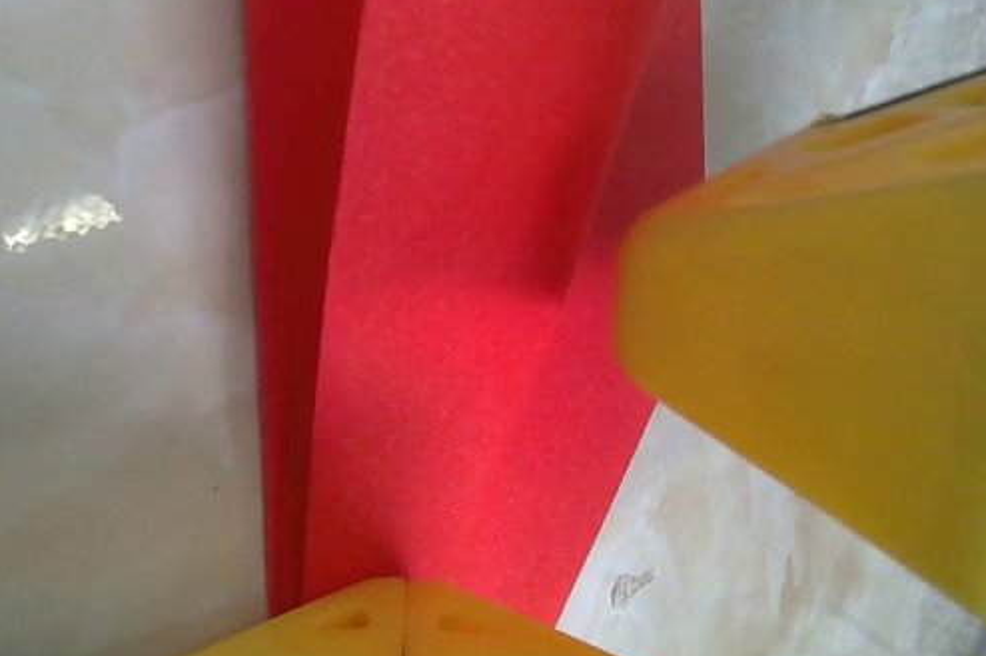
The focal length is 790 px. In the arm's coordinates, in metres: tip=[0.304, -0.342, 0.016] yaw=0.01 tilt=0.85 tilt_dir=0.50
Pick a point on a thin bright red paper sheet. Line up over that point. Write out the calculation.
Thin bright red paper sheet: at (472, 148)
Going straight down, the gripper lands at: (382, 609)
Offset right in the image ≈ 0.008 m
Offset up in the image ≈ 0.055 m
Image right, in the arm's axes = (cos(yaw), sin(yaw)) = (cos(0.01), sin(0.01)) = (1.000, 0.010)
Image up, in the arm's axes = (-sin(yaw), cos(yaw)) = (-0.010, 1.000)
Move = offset right × image right + offset up × image up = 0.008 × (1.000, 0.010) + 0.055 × (-0.010, 1.000) = (0.007, 0.055) m
Target = tip + move = (0.304, -0.342) + (0.007, 0.055) = (0.311, -0.287) m
Distance to move = √(0.007² + 0.055²) = 0.055 m
Lined up to begin with (within 0.02 m)? 0.055 ≥ 0.02, so no
